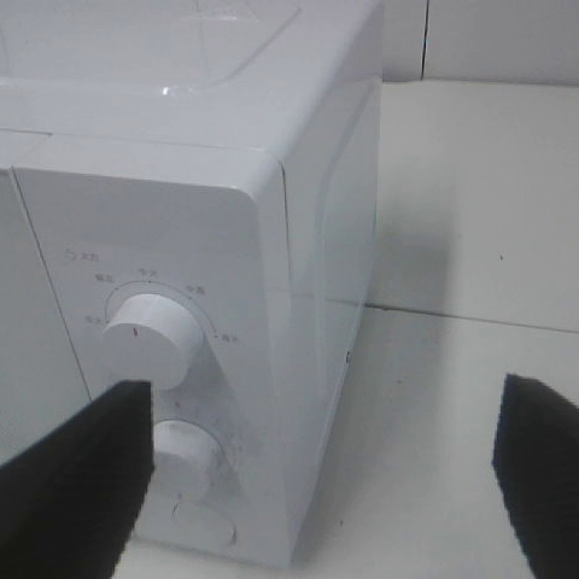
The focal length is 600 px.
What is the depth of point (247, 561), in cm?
35.5
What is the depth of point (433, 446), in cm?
42.0
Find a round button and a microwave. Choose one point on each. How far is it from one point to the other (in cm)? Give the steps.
Round button: at (151, 338), depth: about 22.8 cm
Microwave: at (157, 163), depth: about 21.9 cm
Gap across the image: about 6.5 cm
Depth gap = 22.8 - 21.9 = 0.9 cm
Total distance = sqrt(gap across the image^2 + depth gap^2) = sqrt(6.5^2 + 0.9^2) = 6.6 cm
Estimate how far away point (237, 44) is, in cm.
33.7
